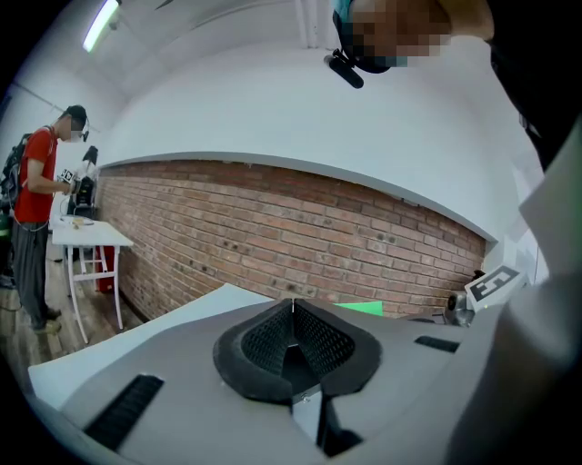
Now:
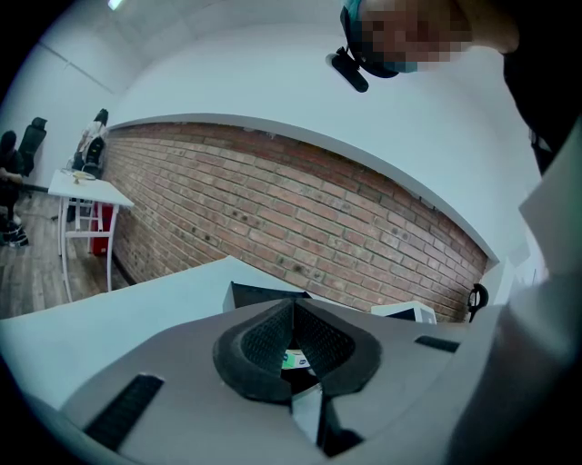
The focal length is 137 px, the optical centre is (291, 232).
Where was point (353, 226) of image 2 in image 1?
[337, 239]
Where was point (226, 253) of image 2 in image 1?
[223, 281]
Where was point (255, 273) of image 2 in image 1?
[252, 297]
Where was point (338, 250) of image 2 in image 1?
[327, 264]
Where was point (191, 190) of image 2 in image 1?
[183, 225]
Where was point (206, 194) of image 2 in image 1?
[198, 228]
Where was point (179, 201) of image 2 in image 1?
[174, 236]
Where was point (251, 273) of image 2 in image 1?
[248, 297]
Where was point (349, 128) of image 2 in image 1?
[318, 147]
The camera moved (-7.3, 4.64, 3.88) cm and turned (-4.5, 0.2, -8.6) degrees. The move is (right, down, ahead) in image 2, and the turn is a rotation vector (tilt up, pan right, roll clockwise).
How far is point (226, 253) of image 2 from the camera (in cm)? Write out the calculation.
Match in image 1: (223, 281)
Lens distortion: too large to triangulate
Estimated depth ≈ 65.4 cm
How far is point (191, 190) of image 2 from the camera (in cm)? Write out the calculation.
Match in image 1: (183, 225)
Lens distortion: too large to triangulate
Estimated depth ≈ 67.8 cm
